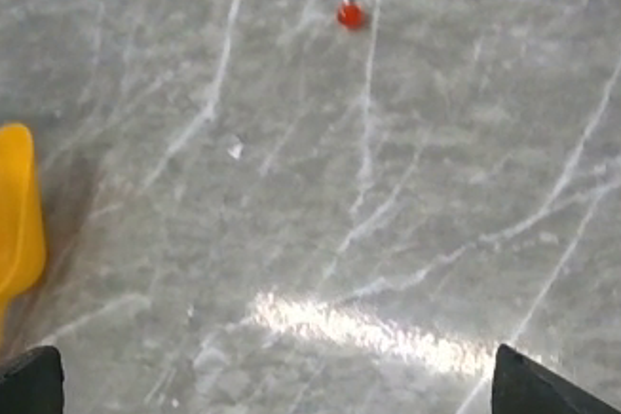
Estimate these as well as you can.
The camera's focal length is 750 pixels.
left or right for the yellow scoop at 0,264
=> I'm going with left.
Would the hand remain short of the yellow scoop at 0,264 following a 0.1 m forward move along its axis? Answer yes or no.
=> Yes
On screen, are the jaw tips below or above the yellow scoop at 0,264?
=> The jaw tips appear below the yellow scoop at 0,264 in the camera image.
